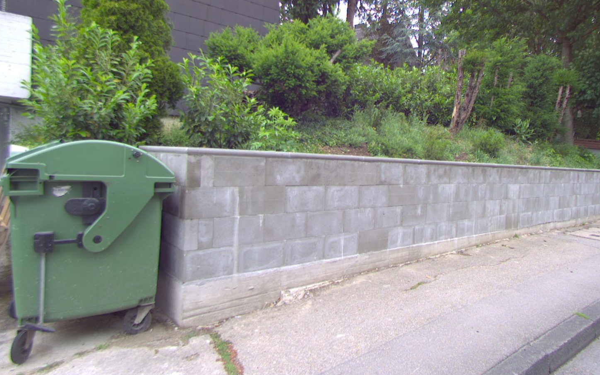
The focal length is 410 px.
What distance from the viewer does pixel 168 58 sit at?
521 cm

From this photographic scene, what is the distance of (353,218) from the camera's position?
14.8 feet

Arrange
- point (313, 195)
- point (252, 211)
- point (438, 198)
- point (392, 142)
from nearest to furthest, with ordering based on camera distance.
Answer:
1. point (252, 211)
2. point (313, 195)
3. point (438, 198)
4. point (392, 142)

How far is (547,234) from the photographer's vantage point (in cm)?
707

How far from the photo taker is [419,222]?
5.23m

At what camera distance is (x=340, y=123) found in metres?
7.74

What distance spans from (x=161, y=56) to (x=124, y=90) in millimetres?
684

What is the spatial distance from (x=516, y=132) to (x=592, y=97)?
627 cm

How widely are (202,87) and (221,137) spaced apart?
0.82 m

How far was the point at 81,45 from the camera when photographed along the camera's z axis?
450cm

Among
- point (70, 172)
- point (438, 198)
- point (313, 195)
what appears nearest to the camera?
point (70, 172)

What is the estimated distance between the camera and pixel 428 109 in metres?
11.9

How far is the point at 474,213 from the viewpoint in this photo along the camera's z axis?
237 inches

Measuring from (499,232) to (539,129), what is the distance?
7897 millimetres

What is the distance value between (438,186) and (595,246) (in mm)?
3224

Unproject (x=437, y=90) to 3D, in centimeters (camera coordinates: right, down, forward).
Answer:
(397, -269, 1149)

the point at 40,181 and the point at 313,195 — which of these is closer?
the point at 40,181

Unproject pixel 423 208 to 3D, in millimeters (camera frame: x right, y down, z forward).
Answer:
(1618, 270, 5260)

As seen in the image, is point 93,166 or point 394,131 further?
point 394,131

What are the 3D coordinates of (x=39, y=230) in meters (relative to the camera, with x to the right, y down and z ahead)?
(-1.70, 0.26, 2.86)

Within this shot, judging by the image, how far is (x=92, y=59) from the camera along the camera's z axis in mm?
4536

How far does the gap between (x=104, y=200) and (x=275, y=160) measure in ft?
4.83
